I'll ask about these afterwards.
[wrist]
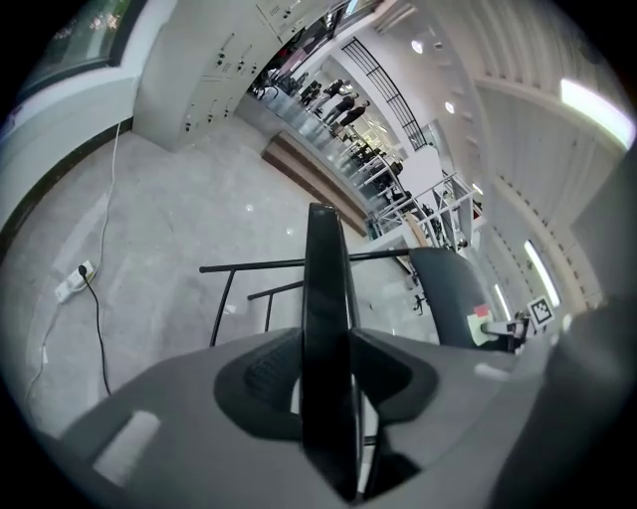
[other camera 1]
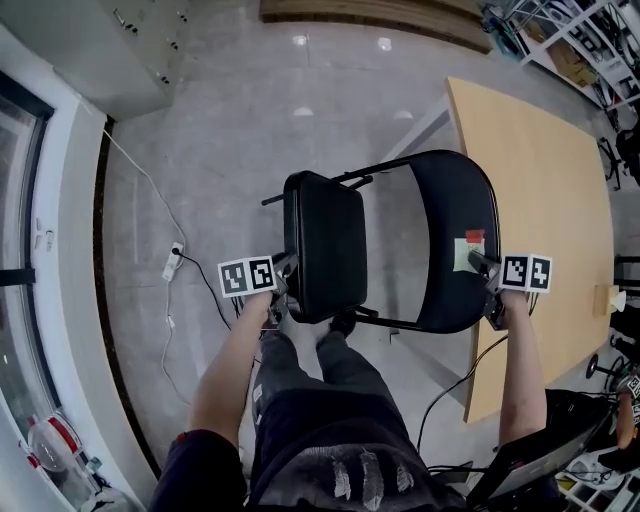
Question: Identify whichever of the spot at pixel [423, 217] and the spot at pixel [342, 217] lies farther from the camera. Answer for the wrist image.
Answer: Measured from the camera, the farther of the spot at pixel [423, 217] and the spot at pixel [342, 217] is the spot at pixel [423, 217].

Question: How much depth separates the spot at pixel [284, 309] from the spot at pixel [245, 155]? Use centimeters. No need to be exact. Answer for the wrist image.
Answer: The extra depth of the spot at pixel [245, 155] over the spot at pixel [284, 309] is 31 centimeters.

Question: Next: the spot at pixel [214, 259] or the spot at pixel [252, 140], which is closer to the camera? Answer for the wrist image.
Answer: Of the spot at pixel [214, 259] and the spot at pixel [252, 140], nearest the camera position is the spot at pixel [214, 259].

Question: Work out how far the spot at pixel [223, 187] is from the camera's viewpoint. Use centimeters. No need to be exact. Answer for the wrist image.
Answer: From where the picture was taken, the spot at pixel [223, 187] is about 84 centimeters away.

